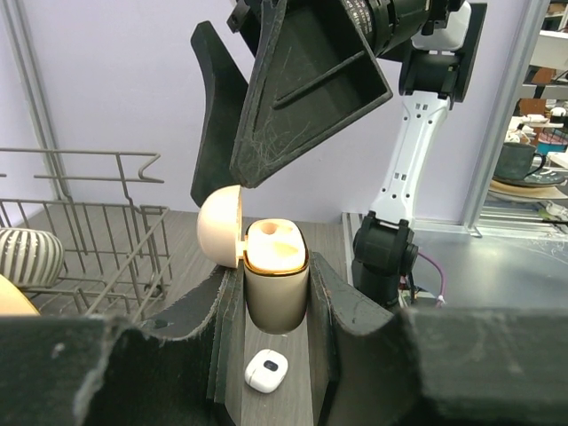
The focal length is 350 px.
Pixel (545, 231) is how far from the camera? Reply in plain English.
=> The camera is 31.8 in from pixel (545, 231).
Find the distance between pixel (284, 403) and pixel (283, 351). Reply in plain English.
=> Approximately 3.1 in.
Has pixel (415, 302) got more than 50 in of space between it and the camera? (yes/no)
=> No
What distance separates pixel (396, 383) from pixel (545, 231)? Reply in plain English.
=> My estimate is 38.4 in.
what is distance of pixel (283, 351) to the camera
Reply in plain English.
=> Maybe 18.6 in.
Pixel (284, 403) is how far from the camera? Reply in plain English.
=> 15.9 in.
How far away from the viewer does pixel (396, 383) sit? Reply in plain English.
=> About 1.6 in.
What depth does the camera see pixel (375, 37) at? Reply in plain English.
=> Close to 8.5 in.
